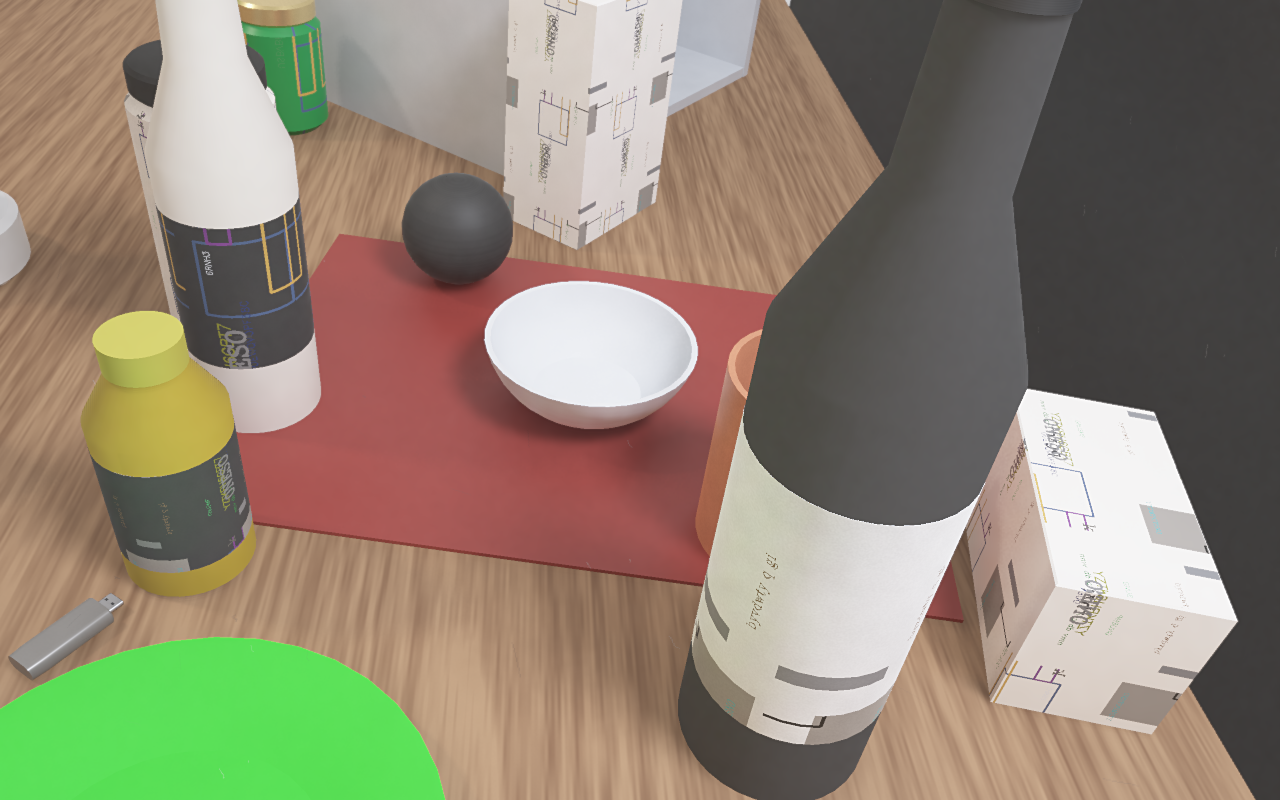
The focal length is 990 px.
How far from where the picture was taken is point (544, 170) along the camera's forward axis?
0.65m

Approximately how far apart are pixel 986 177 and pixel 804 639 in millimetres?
153

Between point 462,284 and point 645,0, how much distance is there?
8.14 inches

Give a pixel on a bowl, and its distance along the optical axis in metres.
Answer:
[590, 352], 0.567 metres

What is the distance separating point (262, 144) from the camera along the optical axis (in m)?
0.42

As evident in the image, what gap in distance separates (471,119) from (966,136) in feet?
1.83

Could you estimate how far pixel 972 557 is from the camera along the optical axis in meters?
0.48

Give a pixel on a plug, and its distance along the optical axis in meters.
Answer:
(64, 636), 0.385 meters

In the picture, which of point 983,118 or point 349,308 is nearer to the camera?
point 983,118

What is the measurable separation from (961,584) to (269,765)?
12.20 inches

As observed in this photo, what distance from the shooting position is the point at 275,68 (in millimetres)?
714

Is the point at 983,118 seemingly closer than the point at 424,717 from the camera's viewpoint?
Yes

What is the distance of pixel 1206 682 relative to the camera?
755mm

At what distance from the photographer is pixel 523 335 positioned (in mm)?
551

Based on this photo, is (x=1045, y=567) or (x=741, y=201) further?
(x=741, y=201)

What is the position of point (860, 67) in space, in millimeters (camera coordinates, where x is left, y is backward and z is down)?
(-351, -1585, -530)

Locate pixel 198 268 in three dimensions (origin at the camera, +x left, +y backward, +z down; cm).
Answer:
(19.3, -43.5, -5.7)

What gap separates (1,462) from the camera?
463 mm

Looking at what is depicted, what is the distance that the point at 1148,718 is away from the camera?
40.9 centimetres
